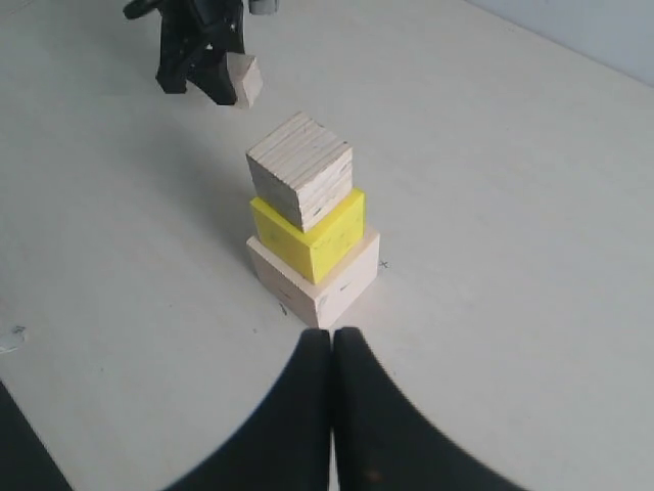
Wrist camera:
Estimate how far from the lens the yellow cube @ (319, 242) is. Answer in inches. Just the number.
13.9

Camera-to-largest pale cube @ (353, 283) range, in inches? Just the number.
17.4

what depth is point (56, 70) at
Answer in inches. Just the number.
26.7

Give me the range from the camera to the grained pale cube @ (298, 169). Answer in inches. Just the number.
12.6

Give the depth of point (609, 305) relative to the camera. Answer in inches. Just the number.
18.1

